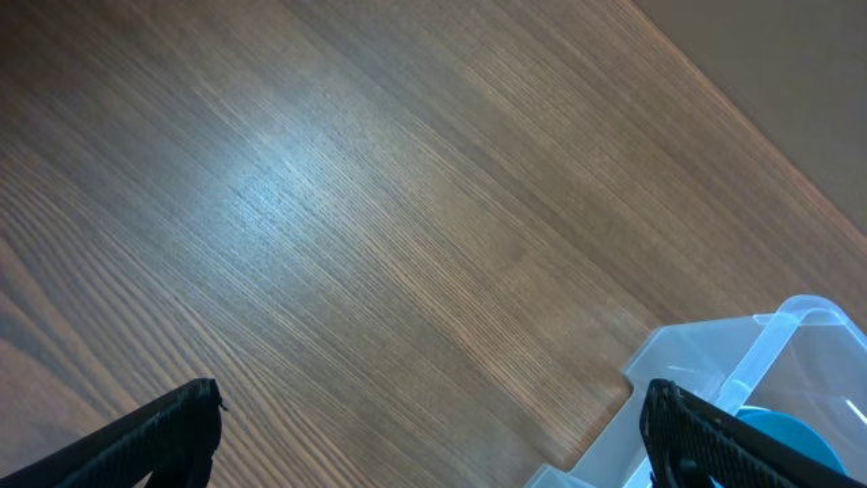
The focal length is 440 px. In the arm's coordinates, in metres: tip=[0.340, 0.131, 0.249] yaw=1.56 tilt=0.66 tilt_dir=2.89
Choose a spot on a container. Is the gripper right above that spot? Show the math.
Container: at (778, 346)
Going straight down, the gripper lands at: (372, 346)
Offset right in the image ~ 0.234 m
Offset up in the image ~ 0.006 m
Image right, in the arm's axes = (cos(yaw), sin(yaw)) = (cos(1.56), sin(1.56)) = (0.011, 1.000)
Image up, in the arm's axes = (-sin(yaw), cos(yaw)) = (-1.000, 0.011)
Move = offset right * image right + offset up * image up = 0.234 * (0.011, 1.000) + 0.006 * (-1.000, 0.011) = (-0.003, 0.234) m
Goal = tip + move = (0.340, 0.131) + (-0.003, 0.234) = (0.337, 0.365) m
Length of the move = sqrt((-0.003)**2 + 0.234**2) = 0.234 m
Lined up (within 0.02 m)? 0.234 >= 0.02, so no
